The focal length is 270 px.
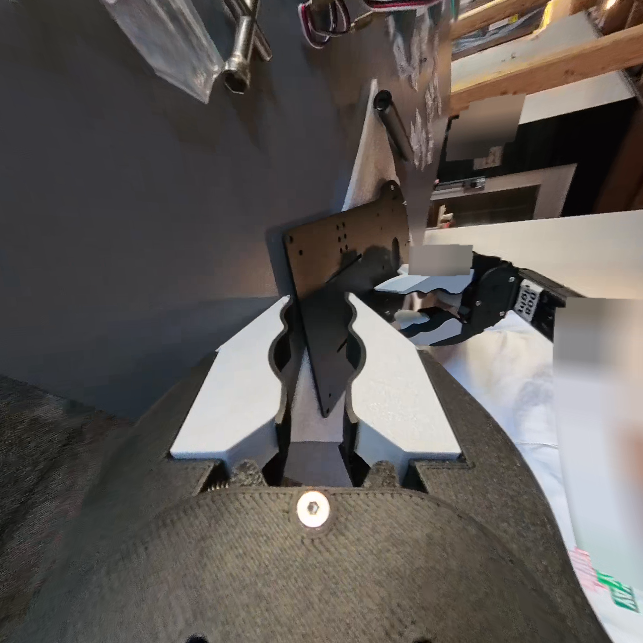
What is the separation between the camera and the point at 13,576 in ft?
2.524

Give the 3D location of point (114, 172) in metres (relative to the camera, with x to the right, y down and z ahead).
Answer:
(-0.058, -0.041, 0.075)

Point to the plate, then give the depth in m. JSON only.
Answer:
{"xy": [323, 348], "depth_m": 0.180}

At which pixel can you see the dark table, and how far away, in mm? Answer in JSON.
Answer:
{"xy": [139, 174], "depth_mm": 81}

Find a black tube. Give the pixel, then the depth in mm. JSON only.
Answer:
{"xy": [393, 125], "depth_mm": 272}

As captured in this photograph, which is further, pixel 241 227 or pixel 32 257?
pixel 241 227

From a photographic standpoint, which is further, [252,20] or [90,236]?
[252,20]

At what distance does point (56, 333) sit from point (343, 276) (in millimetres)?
161

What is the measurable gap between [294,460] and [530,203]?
20.684 feet

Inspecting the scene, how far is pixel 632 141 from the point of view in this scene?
3.599m

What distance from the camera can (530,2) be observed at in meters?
3.117

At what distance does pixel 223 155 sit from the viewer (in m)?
0.107

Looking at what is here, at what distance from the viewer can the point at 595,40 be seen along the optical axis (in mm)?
1895

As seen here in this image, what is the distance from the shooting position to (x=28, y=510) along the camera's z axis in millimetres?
790

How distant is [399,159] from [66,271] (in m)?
0.387

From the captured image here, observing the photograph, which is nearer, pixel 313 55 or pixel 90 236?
pixel 90 236

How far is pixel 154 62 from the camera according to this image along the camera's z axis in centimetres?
7.6

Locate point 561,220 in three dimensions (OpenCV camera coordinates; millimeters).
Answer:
(2747, -1154, 3092)

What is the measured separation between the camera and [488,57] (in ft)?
14.654

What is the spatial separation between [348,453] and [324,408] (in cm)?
8.4
